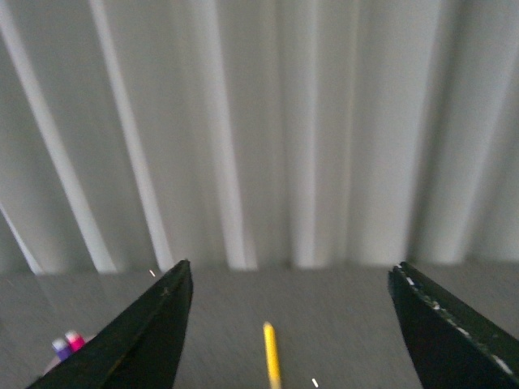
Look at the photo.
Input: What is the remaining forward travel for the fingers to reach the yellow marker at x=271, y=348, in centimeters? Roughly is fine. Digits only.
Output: 24
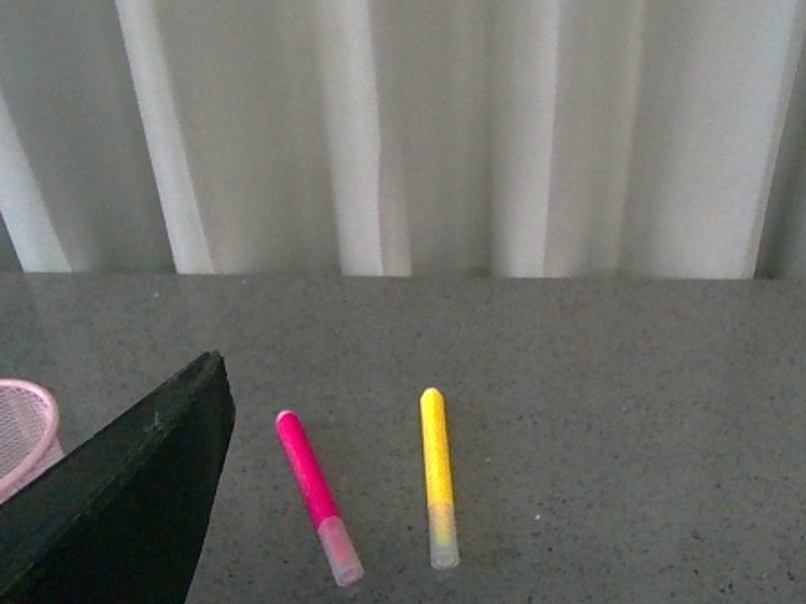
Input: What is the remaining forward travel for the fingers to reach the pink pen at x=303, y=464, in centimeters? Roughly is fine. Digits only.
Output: 23
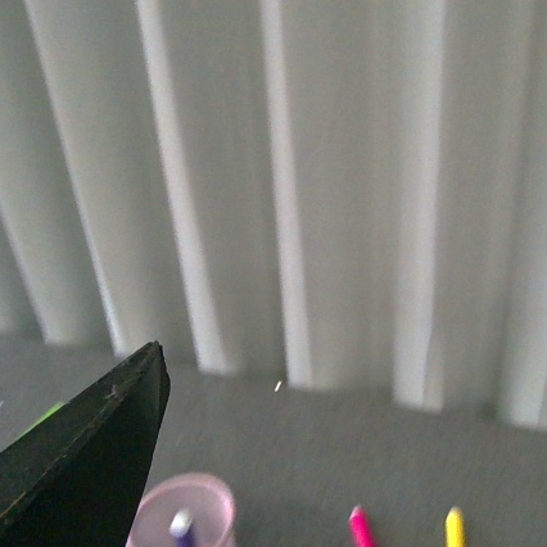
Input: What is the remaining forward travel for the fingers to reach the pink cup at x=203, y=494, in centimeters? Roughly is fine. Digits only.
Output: 20
